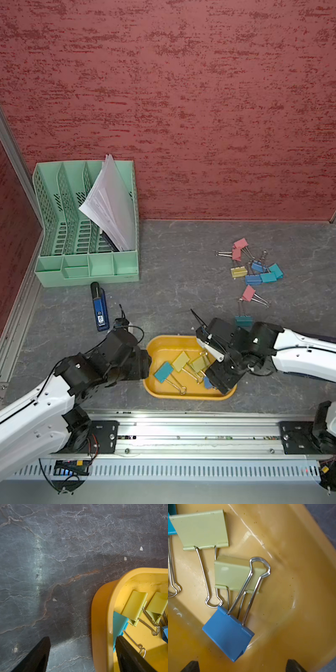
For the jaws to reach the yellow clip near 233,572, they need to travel 0.9 cm to the left, 5.9 cm up and 5.6 cm forward.
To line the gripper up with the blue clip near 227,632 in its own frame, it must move 0.2 cm up.
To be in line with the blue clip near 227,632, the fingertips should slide 1.5 cm to the left.
